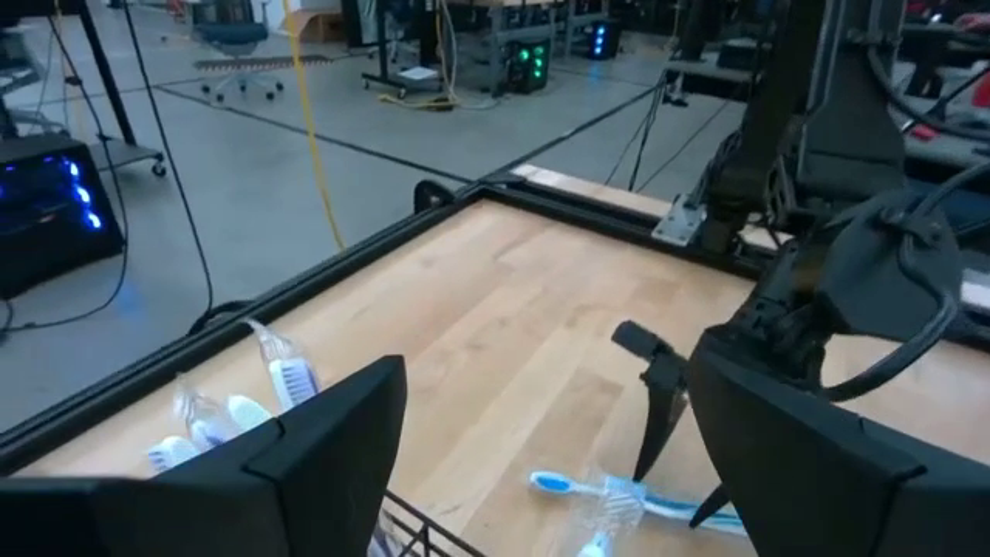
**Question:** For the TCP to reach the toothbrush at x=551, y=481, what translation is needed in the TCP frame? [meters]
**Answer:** Right: 0.029 metres, then down: 0.216 metres, then forward: 0.209 metres

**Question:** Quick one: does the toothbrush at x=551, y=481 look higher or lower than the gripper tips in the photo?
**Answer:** Lower

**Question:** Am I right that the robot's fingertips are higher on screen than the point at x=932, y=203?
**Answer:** No

